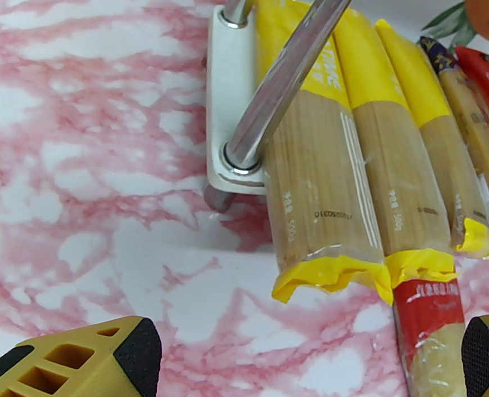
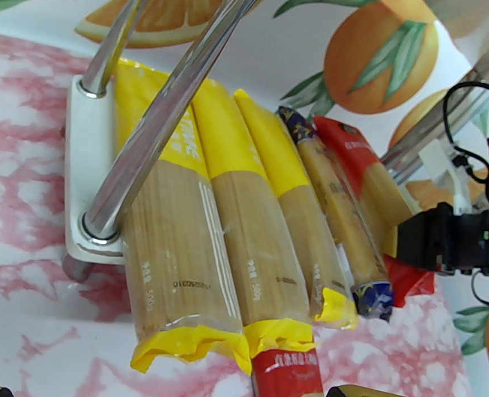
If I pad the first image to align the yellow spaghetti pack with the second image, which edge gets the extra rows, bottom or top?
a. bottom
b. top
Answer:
b. top
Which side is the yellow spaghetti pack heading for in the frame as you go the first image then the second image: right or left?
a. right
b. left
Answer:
b. left
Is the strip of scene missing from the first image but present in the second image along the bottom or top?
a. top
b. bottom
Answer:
a. top
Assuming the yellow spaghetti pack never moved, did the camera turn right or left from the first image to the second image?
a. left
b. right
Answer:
b. right
